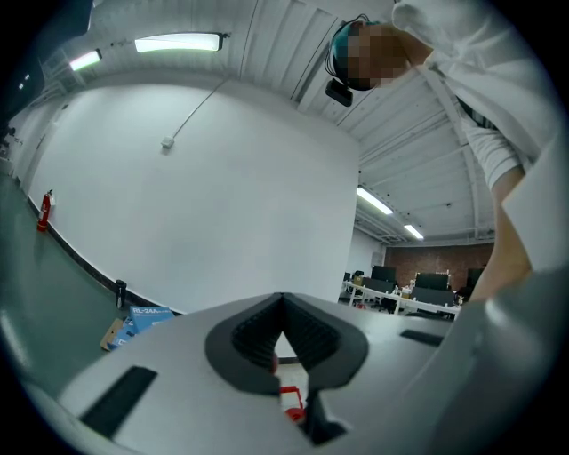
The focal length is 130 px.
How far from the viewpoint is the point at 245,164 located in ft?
3.286

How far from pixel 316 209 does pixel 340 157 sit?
75.6 cm

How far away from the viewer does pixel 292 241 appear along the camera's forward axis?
1.080m

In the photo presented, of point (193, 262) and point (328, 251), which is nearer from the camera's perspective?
point (193, 262)

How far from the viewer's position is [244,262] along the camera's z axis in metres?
0.937

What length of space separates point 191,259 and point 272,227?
0.633 m

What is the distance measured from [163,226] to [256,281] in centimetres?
79.3

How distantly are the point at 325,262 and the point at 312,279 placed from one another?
197 millimetres

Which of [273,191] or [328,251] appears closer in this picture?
[273,191]

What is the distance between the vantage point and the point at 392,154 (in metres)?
1.535

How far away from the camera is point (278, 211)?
1.060 meters

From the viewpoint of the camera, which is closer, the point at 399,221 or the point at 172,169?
the point at 172,169

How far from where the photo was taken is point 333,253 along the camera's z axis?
1.211 meters

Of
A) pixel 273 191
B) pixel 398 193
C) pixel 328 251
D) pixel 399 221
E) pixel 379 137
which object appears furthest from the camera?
pixel 399 221

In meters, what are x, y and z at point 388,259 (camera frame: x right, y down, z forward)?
(4.418, 1.394, 4.851)

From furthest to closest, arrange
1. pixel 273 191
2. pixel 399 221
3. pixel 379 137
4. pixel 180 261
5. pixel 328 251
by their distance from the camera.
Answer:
1. pixel 399 221
2. pixel 379 137
3. pixel 328 251
4. pixel 273 191
5. pixel 180 261

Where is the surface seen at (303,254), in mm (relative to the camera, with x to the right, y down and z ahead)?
(156, 227, 1102)

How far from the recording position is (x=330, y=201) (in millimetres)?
1252

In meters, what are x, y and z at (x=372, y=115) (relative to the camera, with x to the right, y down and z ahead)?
(1.048, -1.344, 1.145)

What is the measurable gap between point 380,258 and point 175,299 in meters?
6.506

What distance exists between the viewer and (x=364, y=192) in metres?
2.043

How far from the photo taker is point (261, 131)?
1077mm

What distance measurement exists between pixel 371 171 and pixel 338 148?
1.130 meters
